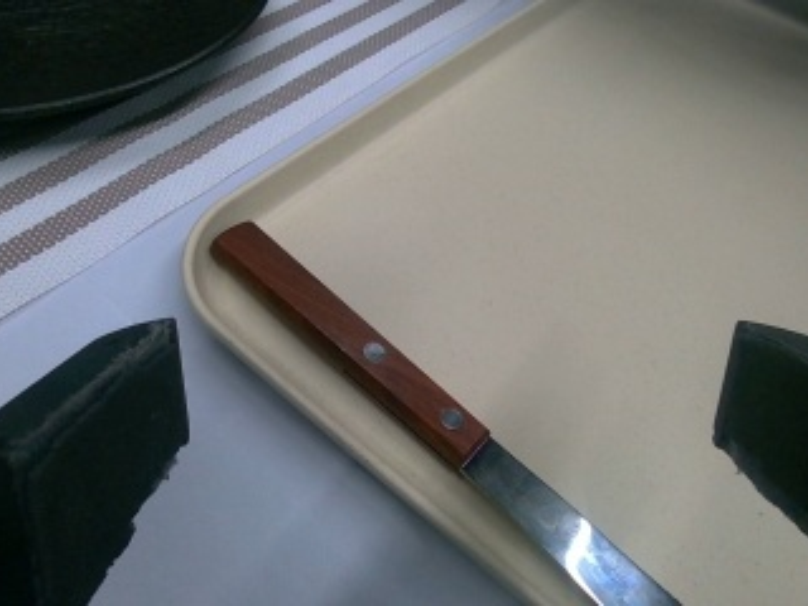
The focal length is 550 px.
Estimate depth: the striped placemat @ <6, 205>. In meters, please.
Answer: about 0.179m
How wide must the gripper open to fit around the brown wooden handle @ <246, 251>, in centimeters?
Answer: about 1.3cm
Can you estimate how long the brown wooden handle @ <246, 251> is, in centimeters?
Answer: about 9.8cm
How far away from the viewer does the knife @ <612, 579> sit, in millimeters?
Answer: about 130mm
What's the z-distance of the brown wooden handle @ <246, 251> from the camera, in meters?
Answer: about 0.165m
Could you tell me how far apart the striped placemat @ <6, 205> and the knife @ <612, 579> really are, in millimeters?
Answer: about 211mm
